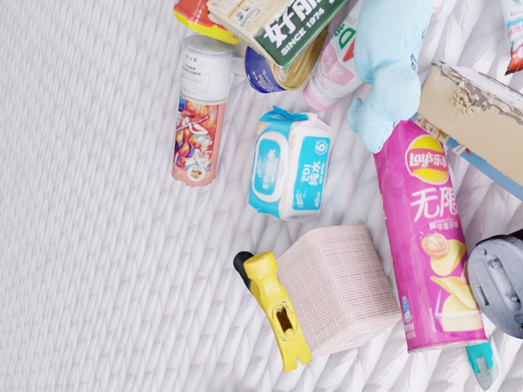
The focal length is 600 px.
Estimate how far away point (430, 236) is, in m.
0.515
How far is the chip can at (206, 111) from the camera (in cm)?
87.3
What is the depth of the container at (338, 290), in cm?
64.0
